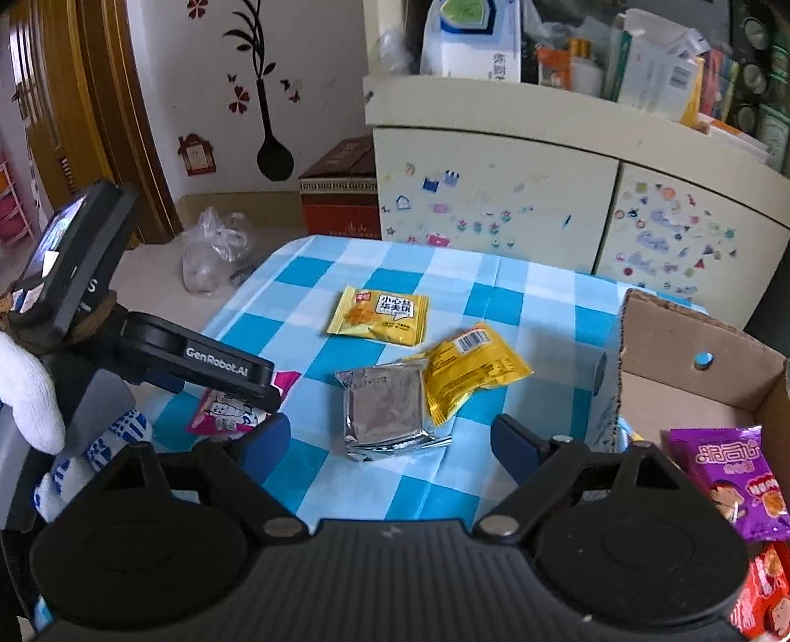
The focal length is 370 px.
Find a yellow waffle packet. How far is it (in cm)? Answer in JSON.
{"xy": [390, 317], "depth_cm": 32.8}
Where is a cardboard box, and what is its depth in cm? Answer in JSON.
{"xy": [648, 380], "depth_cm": 25.7}
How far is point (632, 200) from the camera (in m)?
0.30
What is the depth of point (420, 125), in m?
0.33
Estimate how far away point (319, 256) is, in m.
0.44
